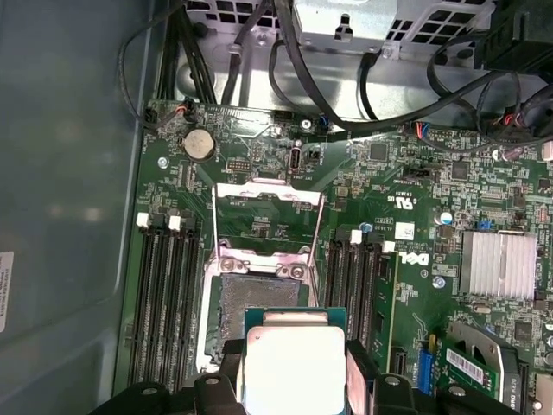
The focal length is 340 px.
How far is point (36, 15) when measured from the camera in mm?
124

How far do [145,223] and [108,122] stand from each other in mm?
63

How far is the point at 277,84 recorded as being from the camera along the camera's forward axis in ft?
0.827

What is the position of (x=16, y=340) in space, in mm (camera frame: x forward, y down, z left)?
(134, 51, 102)

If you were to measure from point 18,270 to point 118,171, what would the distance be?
9.2cm

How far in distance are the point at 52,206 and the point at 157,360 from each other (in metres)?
0.130

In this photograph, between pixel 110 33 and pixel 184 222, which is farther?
pixel 184 222

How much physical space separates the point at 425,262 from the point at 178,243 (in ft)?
0.550

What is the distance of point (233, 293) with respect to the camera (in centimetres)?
22.7

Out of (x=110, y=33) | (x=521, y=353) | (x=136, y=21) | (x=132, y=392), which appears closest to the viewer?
(x=132, y=392)

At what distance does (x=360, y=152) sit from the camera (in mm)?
237

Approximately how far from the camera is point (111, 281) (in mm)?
213

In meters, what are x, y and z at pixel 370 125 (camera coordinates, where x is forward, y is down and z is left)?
(0.227, -0.057, -0.063)

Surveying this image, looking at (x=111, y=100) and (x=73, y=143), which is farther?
(x=111, y=100)

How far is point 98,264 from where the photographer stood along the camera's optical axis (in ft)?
0.639

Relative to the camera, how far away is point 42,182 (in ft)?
0.456

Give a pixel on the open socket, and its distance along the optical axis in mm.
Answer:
(260, 298), 228 mm

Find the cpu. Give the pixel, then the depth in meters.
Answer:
(294, 367), 0.143 meters

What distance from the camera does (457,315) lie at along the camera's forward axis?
0.232m
